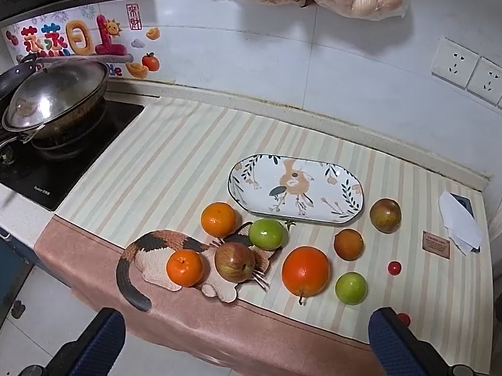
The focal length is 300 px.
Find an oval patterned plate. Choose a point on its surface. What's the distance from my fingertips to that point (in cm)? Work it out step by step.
Where the fingertips would meet: at (245, 300), depth ≈ 13.1 cm
Oval patterned plate: at (271, 185), depth ≈ 60.9 cm
Forward = object depth - fingertip depth = 60.9 - 13.1 = 47.8 cm
Right of the fingertips ≈ 5.4 cm
Down from the fingertips ≈ -11.1 cm
Total distance = sqrt(forward^2 + right^2 + down^2) = sqrt(47.8^2 + 5.4^2 + (-11.1)^2) = 49.4 cm
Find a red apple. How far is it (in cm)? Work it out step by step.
Position in the image: (233, 260)
Edge pixels: (214, 262), (255, 262)
Size in the image = 255 - 214 = 41 px
Actual size ≈ 6.5 cm
Distance = focal length * actual size / size in the image = 300 * 6.5 / 41 = 47.6 cm
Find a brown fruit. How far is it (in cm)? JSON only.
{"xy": [384, 214], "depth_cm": 52.4}
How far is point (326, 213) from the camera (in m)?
0.571
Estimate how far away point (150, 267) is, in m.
0.514
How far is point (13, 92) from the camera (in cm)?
69.0
